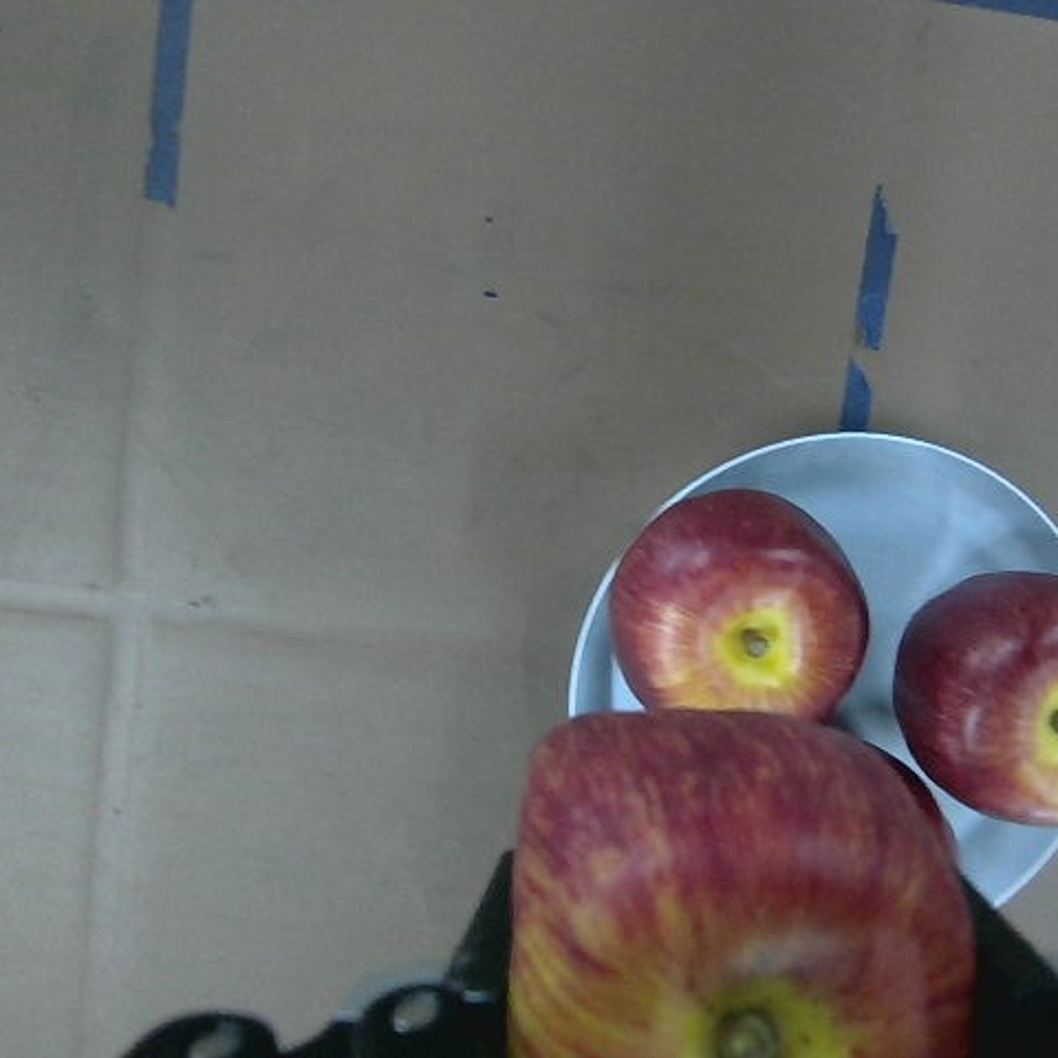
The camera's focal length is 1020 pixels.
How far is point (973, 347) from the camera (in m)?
0.344
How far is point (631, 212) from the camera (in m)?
0.333
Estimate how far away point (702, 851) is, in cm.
11.5
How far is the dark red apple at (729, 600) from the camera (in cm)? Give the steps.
True size ≈ 7.3 cm
Opposite edges: (609, 593), (866, 610)
Size in pixels = √((866 - 609)² + (610 - 593)²) = 258 px
Depth = focal length · true size / size in pixels = 1020 · 7.3 / 258 = 28.9 cm
